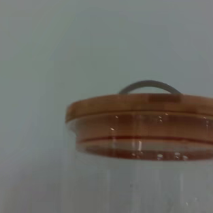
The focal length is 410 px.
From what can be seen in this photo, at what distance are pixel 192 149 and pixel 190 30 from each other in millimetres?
249

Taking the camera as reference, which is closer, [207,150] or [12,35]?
[207,150]

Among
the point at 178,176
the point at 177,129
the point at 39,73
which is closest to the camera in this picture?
the point at 177,129

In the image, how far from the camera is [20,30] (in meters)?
0.46

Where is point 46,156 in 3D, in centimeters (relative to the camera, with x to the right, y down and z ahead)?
(-6.3, 5.2, 43.3)

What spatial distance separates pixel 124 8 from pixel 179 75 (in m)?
0.10

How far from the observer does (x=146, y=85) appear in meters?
0.48

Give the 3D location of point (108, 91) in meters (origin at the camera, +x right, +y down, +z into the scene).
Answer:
(0.002, -0.017, 0.468)

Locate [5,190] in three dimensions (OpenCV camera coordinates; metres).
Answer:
(-0.102, 0.085, 0.415)

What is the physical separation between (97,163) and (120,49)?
155mm

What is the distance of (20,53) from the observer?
0.45 m

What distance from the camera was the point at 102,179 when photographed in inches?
14.99

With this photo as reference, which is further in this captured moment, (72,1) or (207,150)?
(72,1)

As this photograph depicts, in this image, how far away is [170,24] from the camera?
508 millimetres

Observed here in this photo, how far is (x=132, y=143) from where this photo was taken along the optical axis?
297 millimetres

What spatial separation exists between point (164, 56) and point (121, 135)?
22.2cm

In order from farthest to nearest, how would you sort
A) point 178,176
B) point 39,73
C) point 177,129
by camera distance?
point 39,73, point 178,176, point 177,129

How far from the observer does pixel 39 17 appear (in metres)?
0.47

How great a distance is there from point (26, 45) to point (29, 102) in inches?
2.63

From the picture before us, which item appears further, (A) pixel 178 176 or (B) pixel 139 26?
(B) pixel 139 26

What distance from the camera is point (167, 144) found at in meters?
0.29

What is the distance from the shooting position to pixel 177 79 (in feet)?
1.62

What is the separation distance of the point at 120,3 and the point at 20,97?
0.17 m
